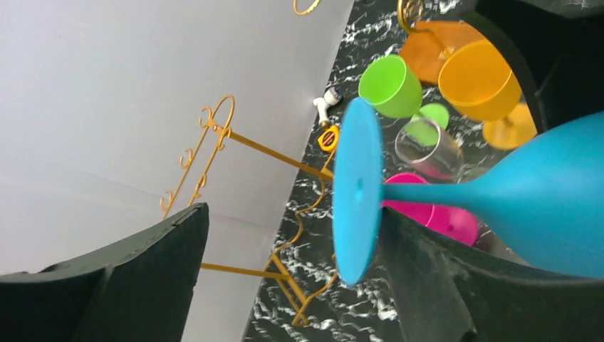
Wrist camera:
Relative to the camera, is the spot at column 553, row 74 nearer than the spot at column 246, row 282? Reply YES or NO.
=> YES.
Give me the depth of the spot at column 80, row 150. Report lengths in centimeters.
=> Its depth is about 52.8 centimeters.
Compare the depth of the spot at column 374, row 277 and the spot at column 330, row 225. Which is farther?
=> Looks like the spot at column 330, row 225.
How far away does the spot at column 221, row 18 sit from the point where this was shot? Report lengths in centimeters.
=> About 65.1 centimeters.
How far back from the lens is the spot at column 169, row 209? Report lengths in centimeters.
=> It's roughly 62.7 centimeters from the lens.
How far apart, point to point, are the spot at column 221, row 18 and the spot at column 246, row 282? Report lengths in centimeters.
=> Straight line: 61.1 centimeters.
